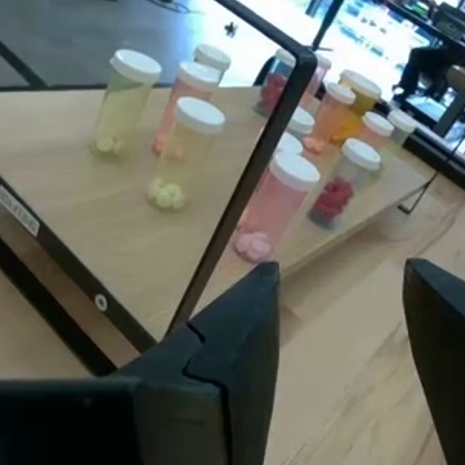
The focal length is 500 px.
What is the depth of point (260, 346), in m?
0.079
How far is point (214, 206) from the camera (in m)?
0.312
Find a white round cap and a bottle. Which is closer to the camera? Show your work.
White round cap: pixel (361, 154), depth ≈ 34.2 cm
Bottle: pixel (135, 71), depth ≈ 28.2 cm
Comparison: 28.2 < 34.2
Closer to the camera: bottle
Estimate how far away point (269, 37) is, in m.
0.155
